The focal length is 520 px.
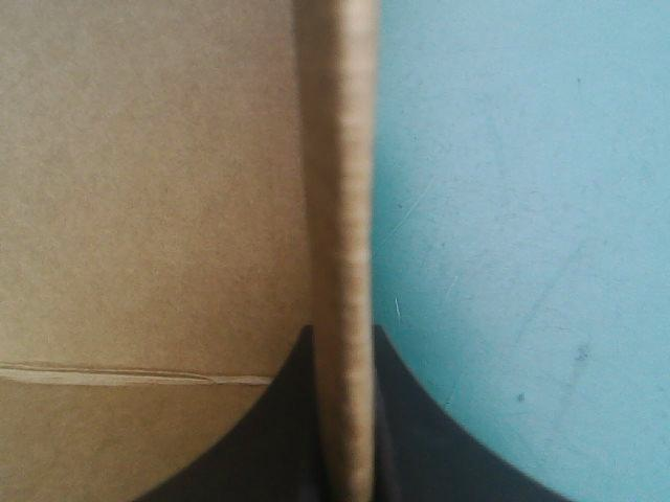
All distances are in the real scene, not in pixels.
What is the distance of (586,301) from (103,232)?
0.23 meters

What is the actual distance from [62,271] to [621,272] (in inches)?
10.19

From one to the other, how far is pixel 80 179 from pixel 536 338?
225 millimetres

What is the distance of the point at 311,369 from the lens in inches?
3.80

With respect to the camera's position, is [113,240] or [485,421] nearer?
[113,240]

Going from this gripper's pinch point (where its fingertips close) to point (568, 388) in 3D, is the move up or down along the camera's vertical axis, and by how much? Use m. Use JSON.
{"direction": "down", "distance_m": 0.050}

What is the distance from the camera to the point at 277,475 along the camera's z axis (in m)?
0.06

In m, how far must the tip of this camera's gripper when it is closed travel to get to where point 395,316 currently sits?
0.16

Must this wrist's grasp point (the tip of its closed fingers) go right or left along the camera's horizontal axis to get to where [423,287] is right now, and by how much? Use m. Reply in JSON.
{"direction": "right", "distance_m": 0.047}

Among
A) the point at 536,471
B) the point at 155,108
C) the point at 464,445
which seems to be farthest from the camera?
the point at 536,471

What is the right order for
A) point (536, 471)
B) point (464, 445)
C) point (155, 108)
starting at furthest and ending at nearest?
point (536, 471) > point (155, 108) > point (464, 445)

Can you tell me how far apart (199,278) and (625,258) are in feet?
0.70

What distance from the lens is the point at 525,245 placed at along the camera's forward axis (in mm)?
275

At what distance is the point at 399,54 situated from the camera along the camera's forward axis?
11.62 inches

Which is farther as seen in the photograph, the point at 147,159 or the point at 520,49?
the point at 520,49

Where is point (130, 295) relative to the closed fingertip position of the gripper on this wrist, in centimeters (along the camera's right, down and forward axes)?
(-7.6, -0.7, 6.9)

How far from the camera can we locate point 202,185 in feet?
0.60

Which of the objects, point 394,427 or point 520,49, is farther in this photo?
point 520,49

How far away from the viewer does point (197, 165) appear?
0.595ft

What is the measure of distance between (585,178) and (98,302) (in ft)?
0.79

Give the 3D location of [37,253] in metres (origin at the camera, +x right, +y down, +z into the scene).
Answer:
(-0.109, 0.010, 0.191)

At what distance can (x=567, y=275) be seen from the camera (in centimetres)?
27.1

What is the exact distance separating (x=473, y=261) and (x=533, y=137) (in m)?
0.07

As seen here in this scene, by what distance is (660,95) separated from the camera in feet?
0.91

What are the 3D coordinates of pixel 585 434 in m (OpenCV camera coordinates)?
(0.125, 0.104, 0.260)

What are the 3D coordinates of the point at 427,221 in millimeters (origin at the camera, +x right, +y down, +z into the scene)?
(51, -3, 283)

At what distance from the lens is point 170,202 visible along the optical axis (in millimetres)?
184
